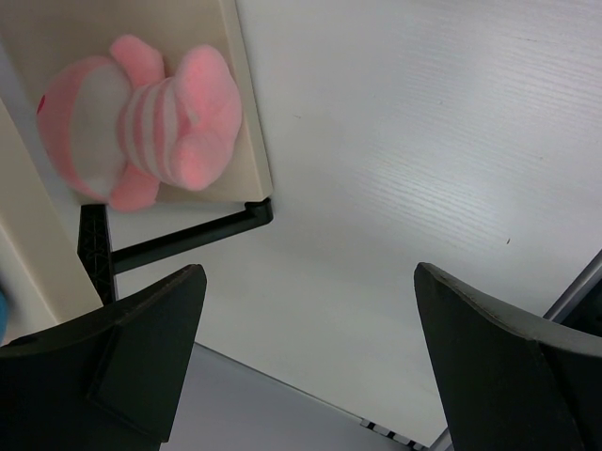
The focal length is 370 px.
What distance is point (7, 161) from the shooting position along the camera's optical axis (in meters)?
0.135

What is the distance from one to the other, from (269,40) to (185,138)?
11.6 centimetres

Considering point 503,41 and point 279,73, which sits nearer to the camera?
point 503,41

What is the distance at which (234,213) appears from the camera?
38.5 cm

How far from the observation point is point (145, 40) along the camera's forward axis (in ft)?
0.987

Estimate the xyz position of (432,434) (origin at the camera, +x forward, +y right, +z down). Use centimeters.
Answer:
(45.7, 15.9, 26.2)

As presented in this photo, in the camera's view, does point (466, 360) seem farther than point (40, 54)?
No

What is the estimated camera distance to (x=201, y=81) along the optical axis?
24.6 centimetres

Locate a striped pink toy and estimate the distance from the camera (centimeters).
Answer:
(141, 132), 26.5 centimeters

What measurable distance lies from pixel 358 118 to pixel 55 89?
0.240 meters

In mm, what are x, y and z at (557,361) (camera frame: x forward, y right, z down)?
(63, 43, 23)

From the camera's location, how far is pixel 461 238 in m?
0.326

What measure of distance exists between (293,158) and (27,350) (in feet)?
0.953

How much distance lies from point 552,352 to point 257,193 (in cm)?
29.0

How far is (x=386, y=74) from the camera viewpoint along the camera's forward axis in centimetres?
28.3

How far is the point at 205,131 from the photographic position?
0.259 metres

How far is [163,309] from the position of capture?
0.109m

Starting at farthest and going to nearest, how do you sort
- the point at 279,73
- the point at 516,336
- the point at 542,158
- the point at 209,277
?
the point at 209,277, the point at 279,73, the point at 542,158, the point at 516,336
